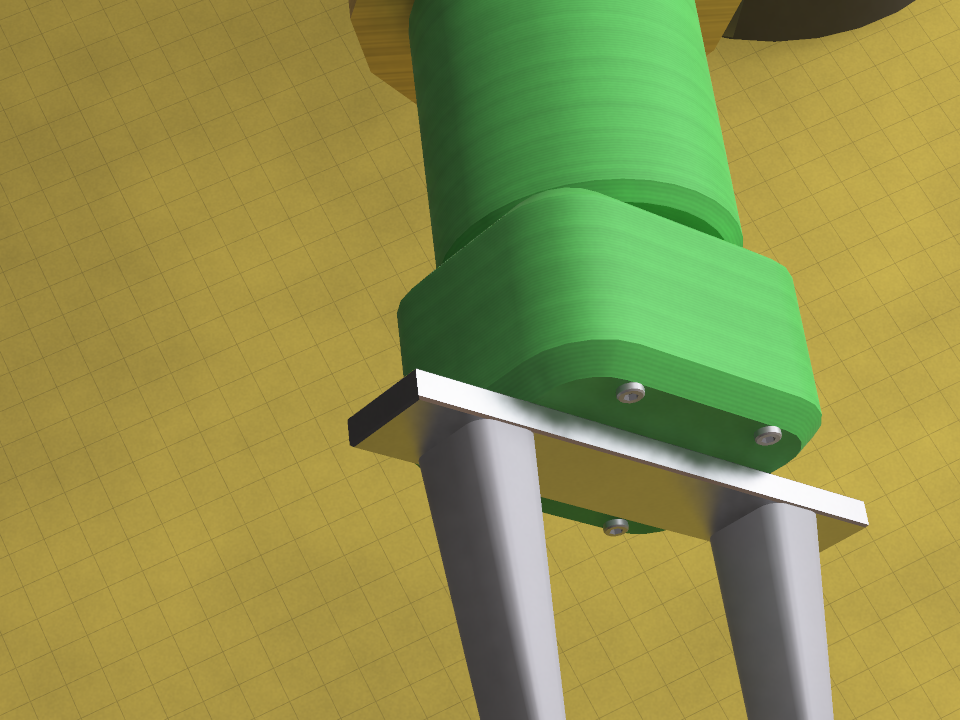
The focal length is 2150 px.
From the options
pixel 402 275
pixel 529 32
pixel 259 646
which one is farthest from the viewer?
pixel 402 275

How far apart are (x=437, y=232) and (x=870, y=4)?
0.220m

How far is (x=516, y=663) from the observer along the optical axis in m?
0.345

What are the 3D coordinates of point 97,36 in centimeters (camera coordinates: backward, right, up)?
(-59.2, -10.6, 8.9)

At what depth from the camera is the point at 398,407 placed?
357mm

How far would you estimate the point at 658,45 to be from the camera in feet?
1.350

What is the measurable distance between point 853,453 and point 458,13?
18.4 cm

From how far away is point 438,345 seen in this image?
15.32 inches

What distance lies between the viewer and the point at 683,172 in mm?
397

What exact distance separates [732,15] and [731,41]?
14.2 cm

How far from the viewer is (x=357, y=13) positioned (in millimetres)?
443

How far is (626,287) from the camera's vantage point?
37.2cm

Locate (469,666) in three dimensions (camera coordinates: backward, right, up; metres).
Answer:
(-0.354, -0.002, -0.051)

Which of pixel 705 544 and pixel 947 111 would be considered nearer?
pixel 705 544

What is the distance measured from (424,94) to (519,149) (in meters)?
0.037

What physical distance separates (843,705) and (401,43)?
19.4 centimetres

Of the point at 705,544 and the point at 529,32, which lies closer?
the point at 529,32

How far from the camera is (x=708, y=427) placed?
1.268 ft

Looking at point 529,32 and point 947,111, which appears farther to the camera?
point 947,111

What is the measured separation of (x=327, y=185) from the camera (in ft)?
1.884

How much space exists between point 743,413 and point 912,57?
0.797 ft

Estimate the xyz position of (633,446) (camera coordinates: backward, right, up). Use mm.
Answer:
(-383, 27, -15)

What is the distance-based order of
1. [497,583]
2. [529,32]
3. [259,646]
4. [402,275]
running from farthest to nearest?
1. [402,275]
2. [259,646]
3. [529,32]
4. [497,583]
